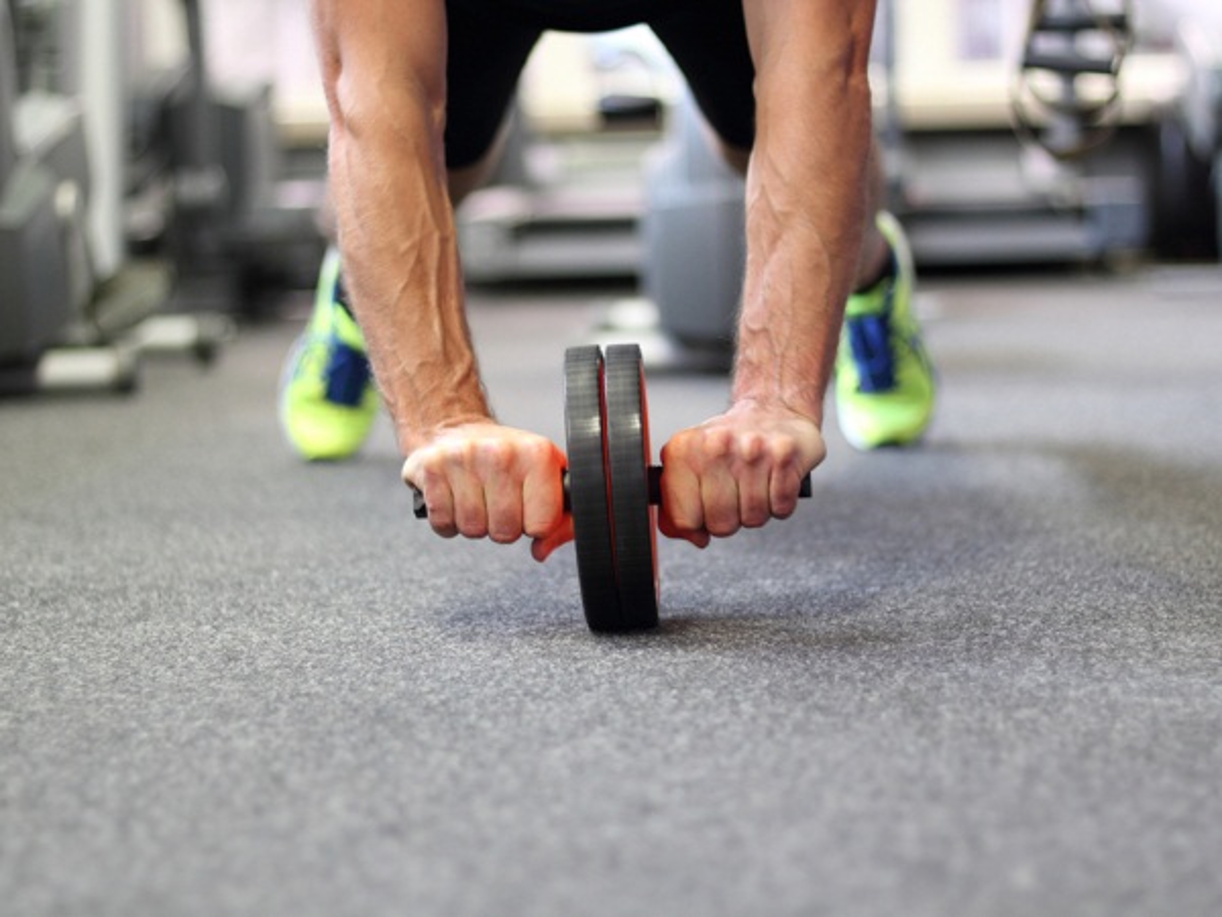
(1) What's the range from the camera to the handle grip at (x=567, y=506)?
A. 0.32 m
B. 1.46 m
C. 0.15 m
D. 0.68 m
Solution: B
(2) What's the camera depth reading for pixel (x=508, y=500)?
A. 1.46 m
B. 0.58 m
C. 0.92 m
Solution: A
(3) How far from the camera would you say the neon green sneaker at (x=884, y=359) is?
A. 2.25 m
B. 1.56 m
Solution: A
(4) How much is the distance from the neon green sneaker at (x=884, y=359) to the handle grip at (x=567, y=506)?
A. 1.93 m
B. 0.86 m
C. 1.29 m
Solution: B
